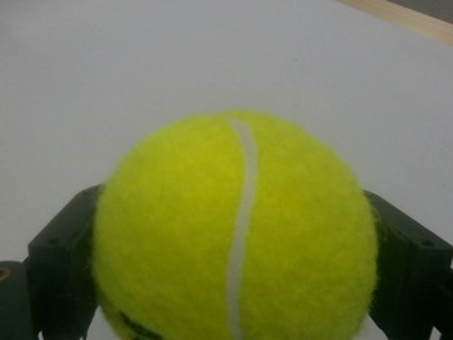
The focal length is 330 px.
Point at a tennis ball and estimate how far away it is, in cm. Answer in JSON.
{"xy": [236, 245], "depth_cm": 5.9}
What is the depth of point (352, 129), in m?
0.240
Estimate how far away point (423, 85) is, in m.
0.273
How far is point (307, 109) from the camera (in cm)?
25.0
